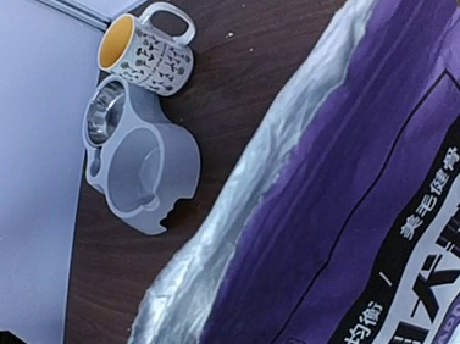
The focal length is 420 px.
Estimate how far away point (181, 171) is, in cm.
53.1
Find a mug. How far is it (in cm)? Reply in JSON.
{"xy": [137, 51], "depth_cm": 53.2}
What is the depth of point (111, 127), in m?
0.696
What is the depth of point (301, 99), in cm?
8.5
